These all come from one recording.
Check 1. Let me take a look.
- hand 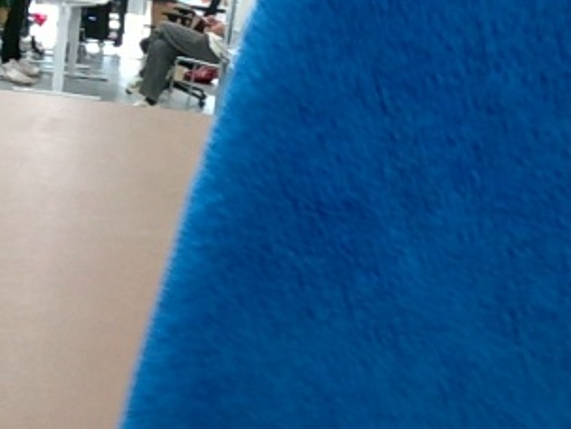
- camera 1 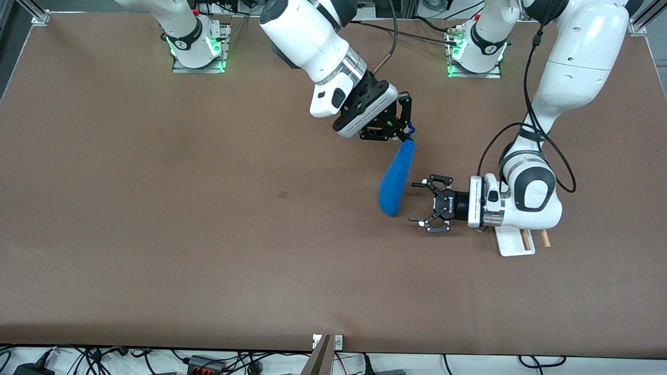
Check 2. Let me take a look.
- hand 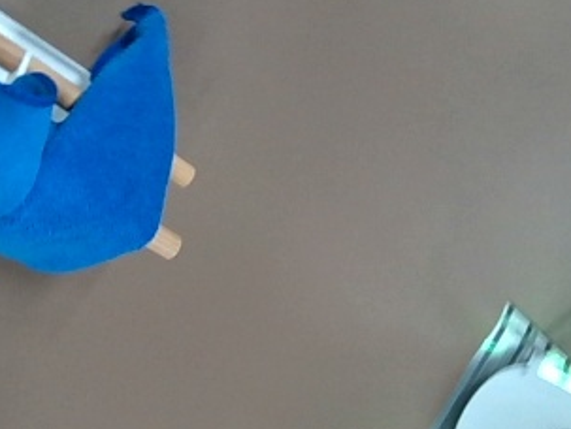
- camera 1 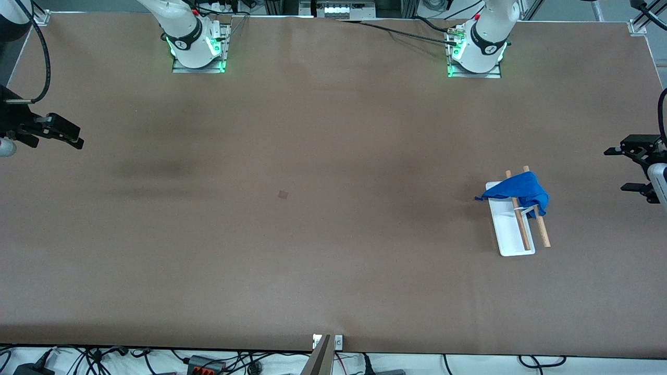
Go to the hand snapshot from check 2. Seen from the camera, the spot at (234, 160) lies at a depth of 56 cm.
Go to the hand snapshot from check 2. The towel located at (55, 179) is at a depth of 35 cm.
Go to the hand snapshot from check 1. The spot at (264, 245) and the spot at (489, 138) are 6 cm apart.
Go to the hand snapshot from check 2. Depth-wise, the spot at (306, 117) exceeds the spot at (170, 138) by 19 cm.
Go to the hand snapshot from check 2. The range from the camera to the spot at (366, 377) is 68 cm.
